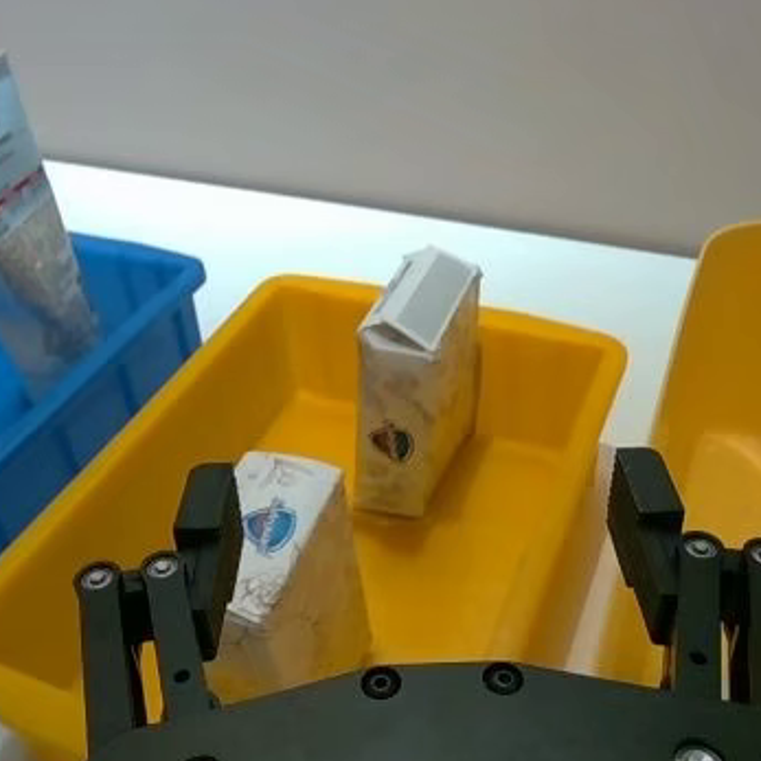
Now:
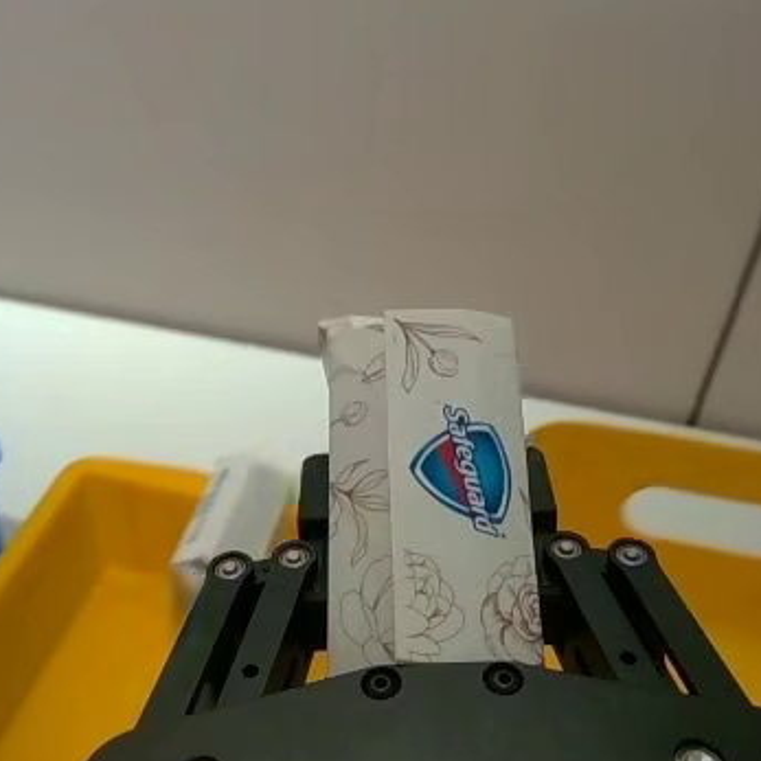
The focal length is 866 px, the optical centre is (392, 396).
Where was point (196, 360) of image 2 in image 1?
[387, 228]
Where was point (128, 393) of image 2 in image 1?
[323, 255]
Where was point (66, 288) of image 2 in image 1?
[269, 166]
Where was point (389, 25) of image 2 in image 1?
out of view
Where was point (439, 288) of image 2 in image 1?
[632, 139]
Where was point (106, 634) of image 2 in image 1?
[297, 446]
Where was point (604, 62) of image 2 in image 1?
out of view
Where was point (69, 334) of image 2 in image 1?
[270, 207]
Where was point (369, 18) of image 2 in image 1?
out of view
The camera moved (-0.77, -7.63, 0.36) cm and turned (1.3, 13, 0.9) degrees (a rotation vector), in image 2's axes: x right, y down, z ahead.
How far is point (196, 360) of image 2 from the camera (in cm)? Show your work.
Match in image 1: (387, 228)
Lens distortion: small
With the camera's turn undone = (387, 228) rotated by (-1.3, -13, -0.9) degrees = (185, 246)
Parallax in y = 246 − 360 = -114 px
Pixels from centre = 246 − 396 = -150 px
Depth = (focal length × move down − pixels from centre × move ahead) ÷ parallax = (866 × (-7.63) − (-150) × 0.36) ÷ (-114) = (-6607.58 − (-54)) ÷ (-114) = -6553.58 ÷ (-114) = 57.5 cm
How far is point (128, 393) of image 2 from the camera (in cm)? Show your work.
Match in image 1: (323, 255)
Lens distortion: small
With the camera's turn undone = (323, 255) rotated by (-1.3, -13, -0.9) degrees = (116, 272)
Parallax in y = 272 − 393 = -121 px
Pixels from centre = 272 − 396 = -124 px
Depth = (focal length × move down − pixels from centre × move ahead) ÷ parallax = (866 × (-7.63) − (-124) × 0.36) ÷ (-121) = (-6607.58 − (-44.64)) ÷ (-121) = -6562.94 ÷ (-121) = 54.2 cm
